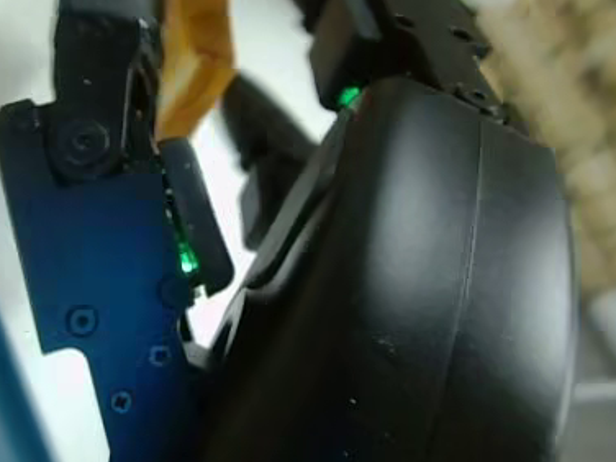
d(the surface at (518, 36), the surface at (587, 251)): 1.45m
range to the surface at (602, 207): 3.14m
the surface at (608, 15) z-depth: 2.51m
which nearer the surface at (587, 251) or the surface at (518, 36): the surface at (518, 36)
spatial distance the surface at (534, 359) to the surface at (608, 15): 3.00m
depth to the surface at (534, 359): 0.07m
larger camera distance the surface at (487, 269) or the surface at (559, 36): the surface at (559, 36)
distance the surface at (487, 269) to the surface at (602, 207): 3.48m
